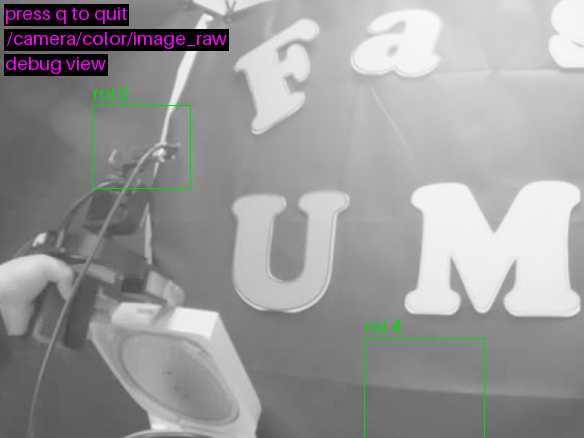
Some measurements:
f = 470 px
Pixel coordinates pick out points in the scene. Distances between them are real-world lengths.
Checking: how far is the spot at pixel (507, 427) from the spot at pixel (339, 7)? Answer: 1.248 meters
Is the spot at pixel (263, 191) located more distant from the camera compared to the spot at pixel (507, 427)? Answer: yes
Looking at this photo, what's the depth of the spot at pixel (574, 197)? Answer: 0.767 meters
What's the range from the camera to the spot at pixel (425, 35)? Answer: 1.027 meters
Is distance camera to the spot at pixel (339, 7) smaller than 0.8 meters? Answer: no
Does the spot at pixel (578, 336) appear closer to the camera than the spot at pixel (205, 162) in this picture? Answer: yes
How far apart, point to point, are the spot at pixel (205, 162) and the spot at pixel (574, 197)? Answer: 0.926 meters
